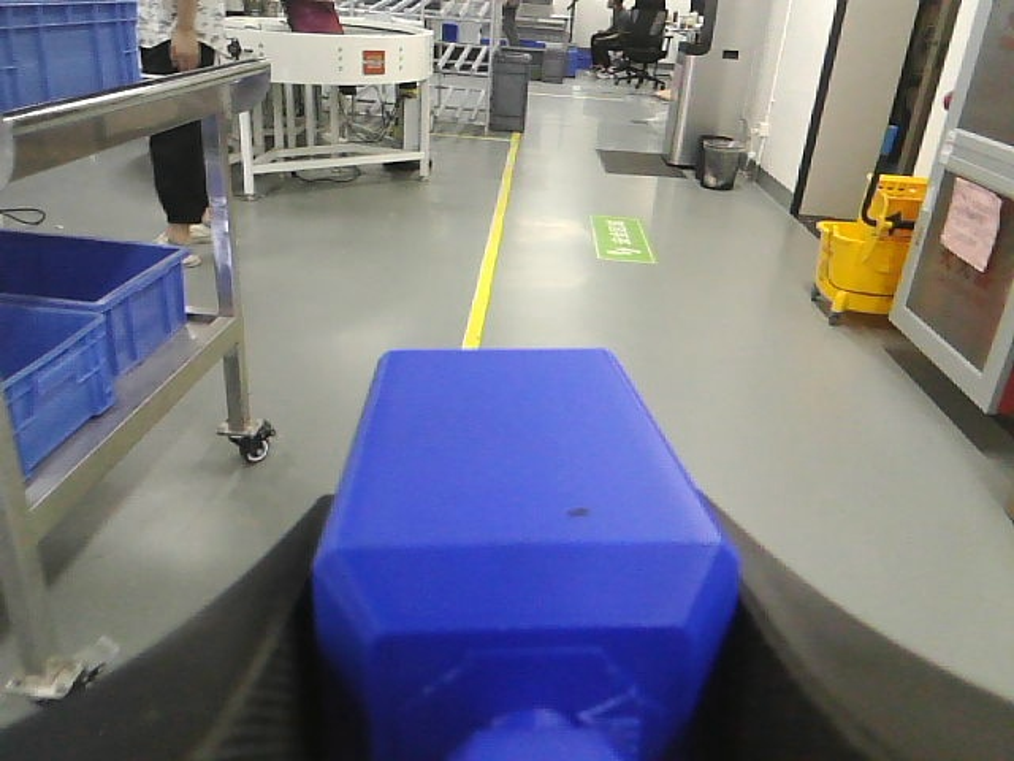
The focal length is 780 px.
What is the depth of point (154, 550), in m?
1.591
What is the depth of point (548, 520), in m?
0.092
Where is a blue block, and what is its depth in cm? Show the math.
Location: (523, 555)
Opposite edges: (317, 555), (734, 555)
Size in the image = 734 - 317 = 417 px
Real size ~ 4.5 cm
Distance = focal length * real size / size in the image = 780 * 4.5 / 417 = 8.4 cm
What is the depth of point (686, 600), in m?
0.082
